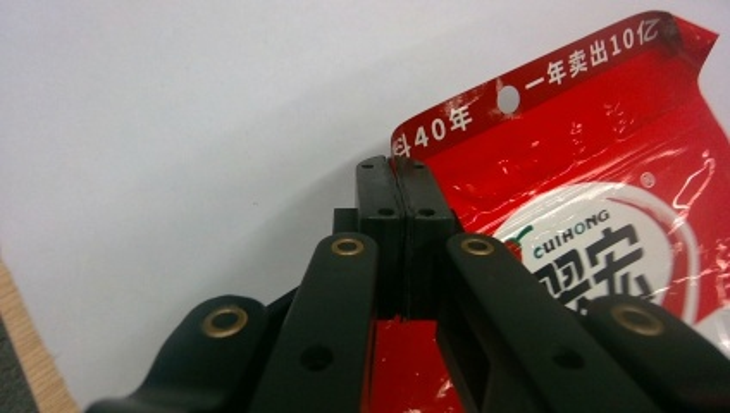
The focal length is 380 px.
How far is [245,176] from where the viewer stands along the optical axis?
0.137 meters

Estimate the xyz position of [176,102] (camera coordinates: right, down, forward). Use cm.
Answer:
(-7.4, -4.1, 14.7)

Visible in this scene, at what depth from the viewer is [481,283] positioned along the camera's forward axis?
0.219ft

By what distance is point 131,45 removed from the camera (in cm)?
15.6

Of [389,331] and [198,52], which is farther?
[198,52]

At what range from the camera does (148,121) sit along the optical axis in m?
0.143

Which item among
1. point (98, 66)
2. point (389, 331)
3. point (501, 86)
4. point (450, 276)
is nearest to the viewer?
point (450, 276)

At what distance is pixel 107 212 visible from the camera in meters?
0.128

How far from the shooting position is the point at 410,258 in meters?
0.087

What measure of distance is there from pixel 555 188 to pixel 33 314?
179 mm

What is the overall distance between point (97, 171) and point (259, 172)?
0.058m

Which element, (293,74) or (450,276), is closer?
(450,276)

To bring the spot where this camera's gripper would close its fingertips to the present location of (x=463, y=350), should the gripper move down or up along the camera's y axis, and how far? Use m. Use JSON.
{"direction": "down", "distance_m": 0.033}

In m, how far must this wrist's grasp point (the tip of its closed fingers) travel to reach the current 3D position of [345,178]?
0.035

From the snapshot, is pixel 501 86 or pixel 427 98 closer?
pixel 501 86

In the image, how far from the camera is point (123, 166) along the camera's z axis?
0.135 m

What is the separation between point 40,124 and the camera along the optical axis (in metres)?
0.139

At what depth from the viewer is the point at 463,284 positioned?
6.9cm

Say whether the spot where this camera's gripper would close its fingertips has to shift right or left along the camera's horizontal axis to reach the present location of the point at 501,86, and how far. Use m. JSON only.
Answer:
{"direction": "right", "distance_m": 0.043}

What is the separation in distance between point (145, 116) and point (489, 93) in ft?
0.424

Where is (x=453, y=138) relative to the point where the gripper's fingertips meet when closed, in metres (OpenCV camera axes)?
(0.027, -0.020, 0.025)

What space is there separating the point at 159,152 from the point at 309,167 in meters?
0.056

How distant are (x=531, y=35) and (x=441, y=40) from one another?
0.143 feet

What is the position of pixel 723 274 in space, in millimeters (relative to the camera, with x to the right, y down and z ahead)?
(128, 24, 133)

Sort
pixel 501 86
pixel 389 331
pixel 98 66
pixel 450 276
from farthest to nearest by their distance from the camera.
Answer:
1. pixel 98 66
2. pixel 501 86
3. pixel 389 331
4. pixel 450 276

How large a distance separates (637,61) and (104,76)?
20.6cm

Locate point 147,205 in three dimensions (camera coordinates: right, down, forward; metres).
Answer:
(-0.076, -0.001, 0.130)
